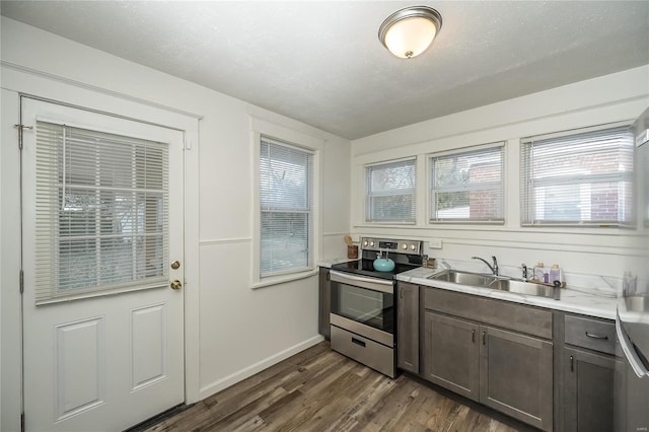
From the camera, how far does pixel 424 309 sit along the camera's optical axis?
217 cm

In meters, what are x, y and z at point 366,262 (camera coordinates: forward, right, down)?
(3.13, 0.51, 0.56)

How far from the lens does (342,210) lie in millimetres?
3375

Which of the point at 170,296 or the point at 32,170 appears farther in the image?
the point at 170,296

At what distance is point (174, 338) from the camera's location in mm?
1934

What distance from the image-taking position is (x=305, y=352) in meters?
2.79

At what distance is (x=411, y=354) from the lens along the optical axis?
2.23m

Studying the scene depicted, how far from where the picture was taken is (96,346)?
1627mm

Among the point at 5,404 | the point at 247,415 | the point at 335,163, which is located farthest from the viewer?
the point at 335,163

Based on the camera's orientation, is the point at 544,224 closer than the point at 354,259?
Yes

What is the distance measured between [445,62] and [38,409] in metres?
3.21

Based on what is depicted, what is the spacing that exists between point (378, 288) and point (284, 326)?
3.50 feet

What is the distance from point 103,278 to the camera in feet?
5.44

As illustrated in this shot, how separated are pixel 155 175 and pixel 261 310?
1.47 m

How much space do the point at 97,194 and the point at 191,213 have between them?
557 millimetres

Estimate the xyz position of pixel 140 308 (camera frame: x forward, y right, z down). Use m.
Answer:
(1.79, -1.28, 0.65)

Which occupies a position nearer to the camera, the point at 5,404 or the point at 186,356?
the point at 5,404

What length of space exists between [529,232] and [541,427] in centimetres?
138

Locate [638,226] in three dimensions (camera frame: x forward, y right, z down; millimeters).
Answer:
(1070, 1304, 44)

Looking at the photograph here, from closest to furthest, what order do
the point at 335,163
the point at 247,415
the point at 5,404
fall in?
the point at 5,404 < the point at 247,415 < the point at 335,163

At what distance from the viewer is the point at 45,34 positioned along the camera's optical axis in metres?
1.45

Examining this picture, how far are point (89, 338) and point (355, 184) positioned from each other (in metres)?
2.90

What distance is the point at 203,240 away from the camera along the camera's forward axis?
207cm
